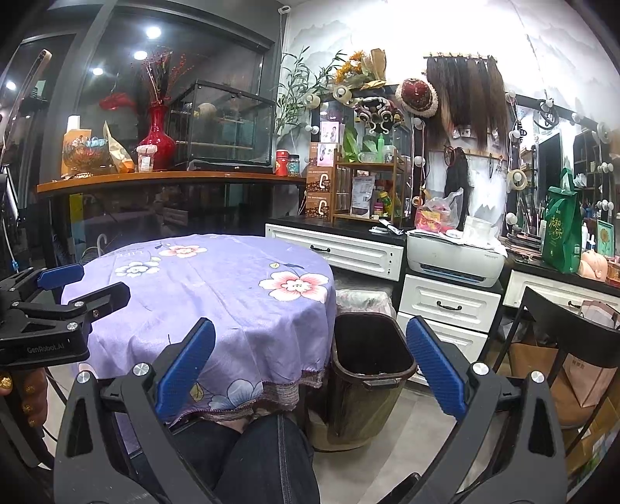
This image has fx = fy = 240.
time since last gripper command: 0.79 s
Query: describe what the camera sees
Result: A cluttered salon-like room with a round table under a purple floral cloth, a trash bin, white drawers with a printer on top, and hair pieces hanging on the wall, with black and blue gripper jaws in the foreground.
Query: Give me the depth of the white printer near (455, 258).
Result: 76.4 cm.
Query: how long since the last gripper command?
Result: 0.79 s
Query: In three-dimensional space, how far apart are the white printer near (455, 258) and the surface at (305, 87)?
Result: 147.9 cm.
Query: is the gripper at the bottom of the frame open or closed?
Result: It's open, with its two blue-padded jaws spread apart.
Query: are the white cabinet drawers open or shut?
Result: shut
